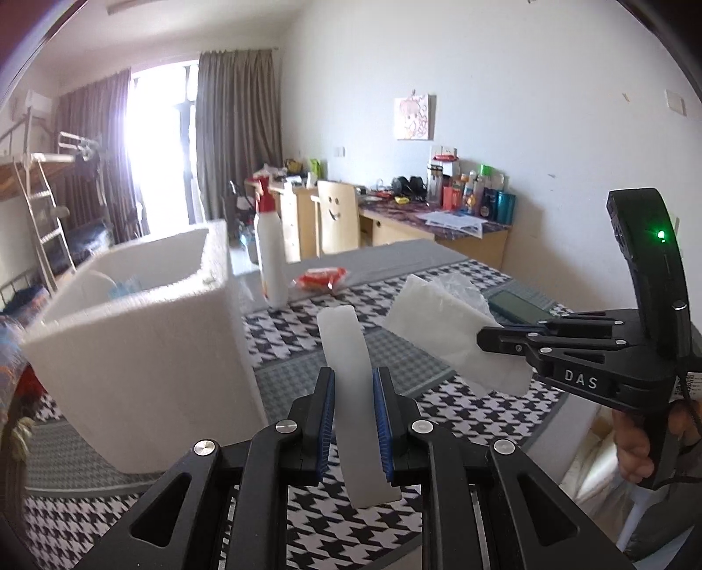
Question: For the point at [426, 79] and the point at [569, 261], whose distance to the camera is larger?
[A] the point at [569, 261]
[B] the point at [426, 79]
Answer: [B] the point at [426, 79]

Question: depth of the point at [520, 219]
[A] 0.712m
[B] 1.032m
Answer: [B] 1.032m

Question: Determine the additional camera distance of the point at [492, 130] over the point at [337, 296].
[A] 0.359m
[B] 0.759m
[C] 1.103m
[D] 0.522m
Answer: [D] 0.522m

Question: Are the camera and the point at [370, 330] separated by more than 0.2m?
[A] Yes
[B] No
Answer: [A] Yes

Question: Work out how far the point at [167, 234] is from the camera's viewpoint.
[A] 0.382m
[B] 0.225m
Answer: [B] 0.225m

Question: Please compute the straight-line distance between the point at [370, 330] and the point at [337, 296].
[A] 0.064m
[B] 0.174m
[C] 0.039m
[D] 0.106m
Answer: [D] 0.106m

